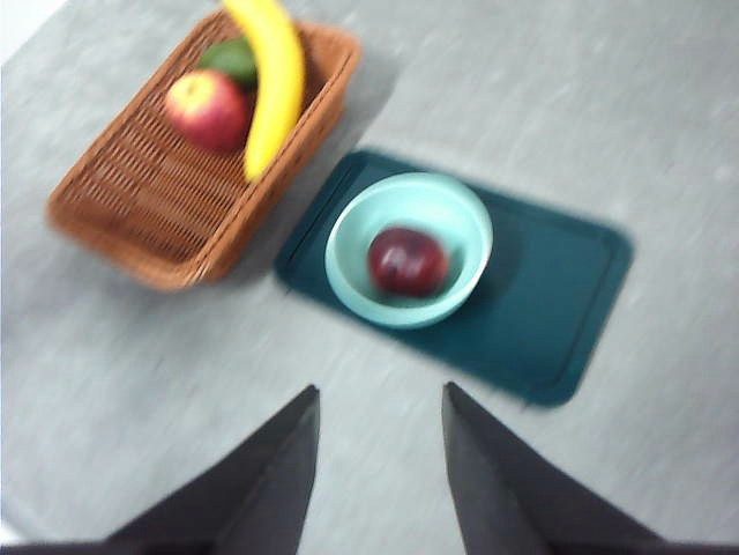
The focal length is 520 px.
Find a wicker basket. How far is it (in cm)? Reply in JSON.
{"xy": [127, 195], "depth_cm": 52.0}
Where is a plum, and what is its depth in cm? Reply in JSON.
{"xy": [407, 261], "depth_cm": 37.8}
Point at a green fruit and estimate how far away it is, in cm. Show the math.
Position in the image: (232, 57)
Opposite edges: (226, 74), (244, 37)
Size in pixels = sqrt((244 - 226)**2 + (74 - 37)**2) = 41 px
True size ~ 4.2 cm
Depth = focal length * true size / size in pixels = 520 * 4.2 / 41 = 53.3 cm
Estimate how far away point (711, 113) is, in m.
0.449
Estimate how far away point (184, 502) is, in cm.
7.5
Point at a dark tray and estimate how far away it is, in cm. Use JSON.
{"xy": [555, 301], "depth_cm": 39.9}
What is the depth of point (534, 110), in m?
0.489
